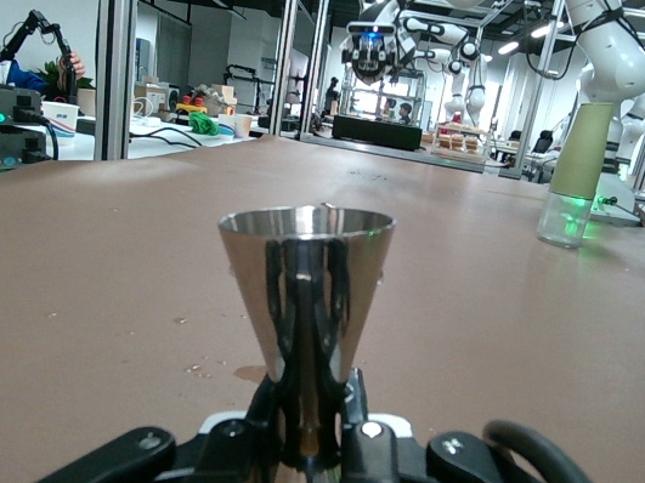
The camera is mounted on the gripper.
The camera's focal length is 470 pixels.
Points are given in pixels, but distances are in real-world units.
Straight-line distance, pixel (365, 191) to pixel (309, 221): 86.2 cm.
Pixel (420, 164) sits 179.0 cm from the camera.
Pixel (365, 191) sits 98.7 cm from the camera.
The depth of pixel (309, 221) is 13.6 cm.
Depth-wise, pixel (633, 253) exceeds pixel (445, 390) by 50.8 cm.
